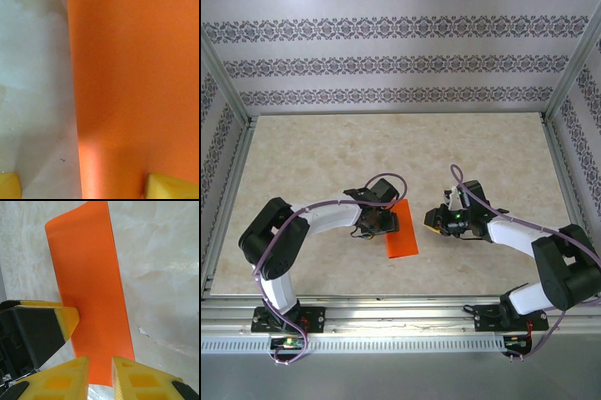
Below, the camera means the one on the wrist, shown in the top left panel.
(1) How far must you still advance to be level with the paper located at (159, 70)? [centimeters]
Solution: 1.7 cm
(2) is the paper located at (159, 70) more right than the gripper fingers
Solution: Yes
